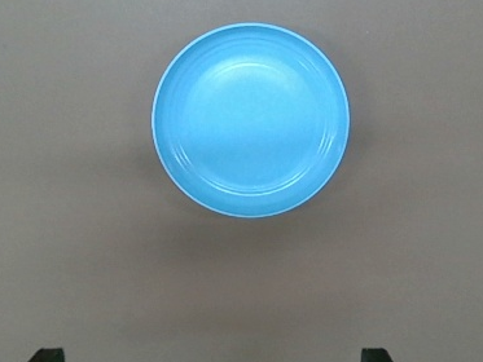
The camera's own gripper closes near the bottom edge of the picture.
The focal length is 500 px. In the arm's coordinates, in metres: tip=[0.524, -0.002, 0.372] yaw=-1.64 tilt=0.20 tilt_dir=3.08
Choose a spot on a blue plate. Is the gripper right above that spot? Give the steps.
Blue plate: at (249, 120)
Spot straight below the gripper: (235, 128)
Offset right in the image ~ 0.014 m
Offset up in the image ~ 0.008 m
Image right, in the arm's axes = (cos(yaw), sin(yaw)) = (cos(-1.64), sin(-1.64)) = (-0.069, -0.998)
Image up, in the arm's axes = (-sin(yaw), cos(yaw)) = (0.998, -0.069)
Move = offset right * image right + offset up * image up = 0.014 * (-0.069, -0.998) + 0.008 * (0.998, -0.069) = (0.007, -0.015) m
Goal = tip + move = (0.524, -0.002) + (0.007, -0.015) = (0.531, -0.017) m
Length of the move = sqrt(0.007**2 + (-0.015)**2) = 0.017 m
Lined up (within 0.02 m)? 0.017 < 0.02, so yes
